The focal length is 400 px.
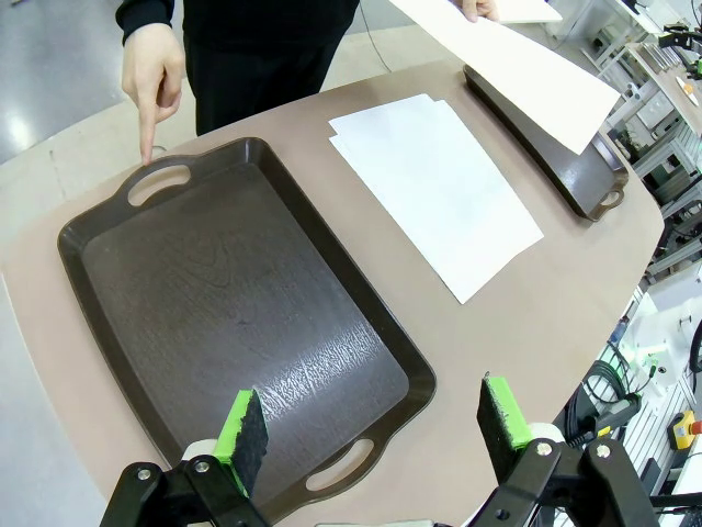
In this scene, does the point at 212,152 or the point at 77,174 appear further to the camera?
the point at 77,174

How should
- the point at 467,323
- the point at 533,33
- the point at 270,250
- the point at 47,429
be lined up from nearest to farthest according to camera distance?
the point at 270,250
the point at 467,323
the point at 47,429
the point at 533,33

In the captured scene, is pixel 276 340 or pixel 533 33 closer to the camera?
pixel 276 340

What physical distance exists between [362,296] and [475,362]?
0.565ft

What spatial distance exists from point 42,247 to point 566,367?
727 mm

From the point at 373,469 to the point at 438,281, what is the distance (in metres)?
0.247

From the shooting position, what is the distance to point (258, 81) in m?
0.727

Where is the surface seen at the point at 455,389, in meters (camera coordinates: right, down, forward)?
(0.129, 0.148, 0.457)

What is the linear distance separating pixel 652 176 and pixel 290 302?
2.811 m

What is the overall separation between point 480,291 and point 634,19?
3187 mm

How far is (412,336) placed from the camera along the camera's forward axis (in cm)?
46.8

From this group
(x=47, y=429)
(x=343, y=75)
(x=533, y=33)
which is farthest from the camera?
(x=533, y=33)

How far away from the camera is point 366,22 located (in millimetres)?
2123

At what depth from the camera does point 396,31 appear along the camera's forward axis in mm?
2195

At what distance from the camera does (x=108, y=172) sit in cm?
135.8

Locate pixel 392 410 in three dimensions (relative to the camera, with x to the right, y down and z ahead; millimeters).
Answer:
(47, 158, 418)

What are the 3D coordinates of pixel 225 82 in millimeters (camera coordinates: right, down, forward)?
(-251, -372, 716)

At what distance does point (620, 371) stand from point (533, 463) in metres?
0.893

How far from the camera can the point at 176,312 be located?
1.290 ft

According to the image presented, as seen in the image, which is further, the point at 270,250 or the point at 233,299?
the point at 270,250

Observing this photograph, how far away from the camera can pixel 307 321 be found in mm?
432

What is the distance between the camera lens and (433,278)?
507mm

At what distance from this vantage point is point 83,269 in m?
0.376
